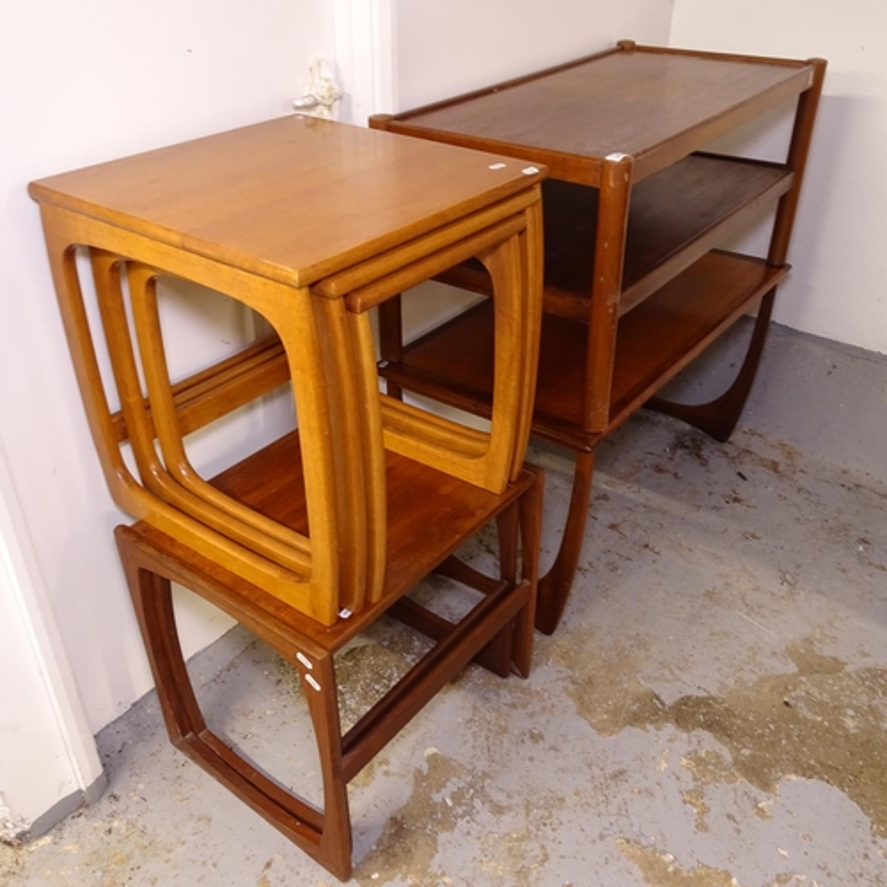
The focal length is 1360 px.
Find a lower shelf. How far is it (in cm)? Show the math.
Pixel: (565, 348)
Edges: (384, 376), (784, 274)
Size in pixels = √((784 − 384)² + (376 − 274)²) = 413 px
Real size ≈ 64.8 cm
Depth = focal length × real size ÷ size in pixels = 1360 × 64.8 ÷ 413 = 213.4 cm
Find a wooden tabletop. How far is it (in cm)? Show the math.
Pixel: (290, 194)
Edges: (34, 197), (541, 176)
Size in pixels = √((541 − 34)² + (197 − 176)²) = 507 px
Real size ≈ 57.3 cm
Depth = focal length × real size ÷ size in pixels = 1360 × 57.3 ÷ 507 = 153.7 cm
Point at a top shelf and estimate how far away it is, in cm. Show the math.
Pixel: (612, 109)
Edges: (375, 126), (811, 84)
Size in pixels = √((811 − 375)² + (126 − 84)²) = 438 px
Real size ≈ 63.6 cm
Depth = focal length × real size ÷ size in pixels = 1360 × 63.6 ÷ 438 = 197.5 cm
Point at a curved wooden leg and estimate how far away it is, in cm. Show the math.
Pixel: (217, 751)
Edges: (117, 531), (348, 875)
Size in pixels = √((348 − 117)² + (875 − 531)²) = 414 px
Real size ≈ 54.6 cm
Depth = focal length × real size ÷ size in pixels = 1360 × 54.6 ÷ 414 = 179.4 cm
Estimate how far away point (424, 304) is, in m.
2.193
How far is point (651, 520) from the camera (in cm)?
238.8
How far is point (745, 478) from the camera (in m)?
2.511
